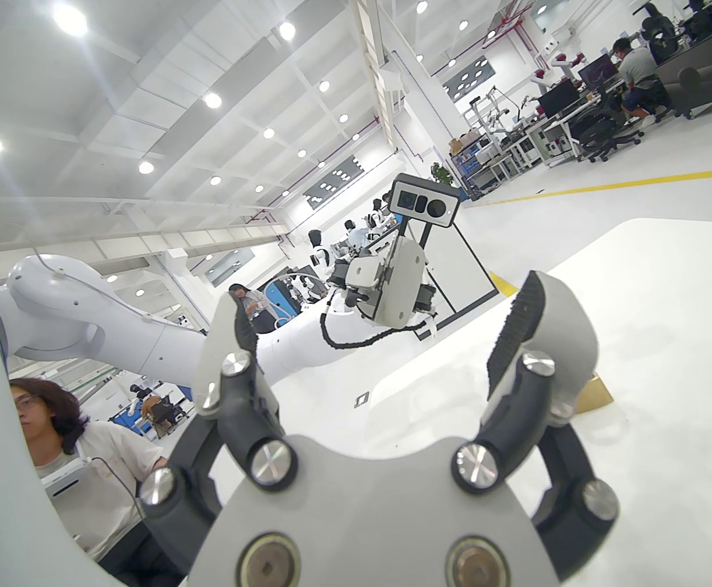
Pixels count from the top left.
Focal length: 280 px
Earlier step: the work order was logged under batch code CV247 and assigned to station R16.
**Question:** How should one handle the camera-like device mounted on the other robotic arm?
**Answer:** Gently, without touching its lenses.

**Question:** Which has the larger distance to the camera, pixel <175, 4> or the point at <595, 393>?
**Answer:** pixel <175, 4>

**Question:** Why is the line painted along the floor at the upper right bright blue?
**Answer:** The line on the floor at the upper right is yellow, not blue.

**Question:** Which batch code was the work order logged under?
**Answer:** Batch code CV247.

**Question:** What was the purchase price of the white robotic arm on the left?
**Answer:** The photo cannot show that.

